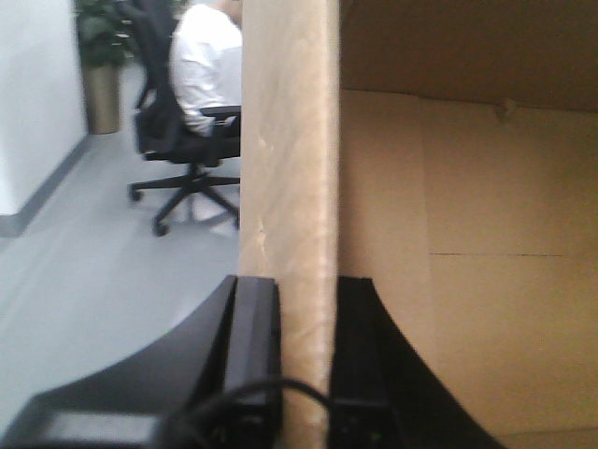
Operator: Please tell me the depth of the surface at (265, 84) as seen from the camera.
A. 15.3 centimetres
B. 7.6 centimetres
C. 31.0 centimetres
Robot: A.
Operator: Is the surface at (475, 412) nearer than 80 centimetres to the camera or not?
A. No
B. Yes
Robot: B.
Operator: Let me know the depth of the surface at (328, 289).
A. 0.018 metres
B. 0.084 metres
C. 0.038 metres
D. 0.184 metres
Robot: B.
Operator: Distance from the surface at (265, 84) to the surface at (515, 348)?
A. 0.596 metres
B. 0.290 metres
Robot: B.
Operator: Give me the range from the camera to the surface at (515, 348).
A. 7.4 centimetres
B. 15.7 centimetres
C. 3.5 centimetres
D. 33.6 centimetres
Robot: D.
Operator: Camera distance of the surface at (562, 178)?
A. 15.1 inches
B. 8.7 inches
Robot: A.
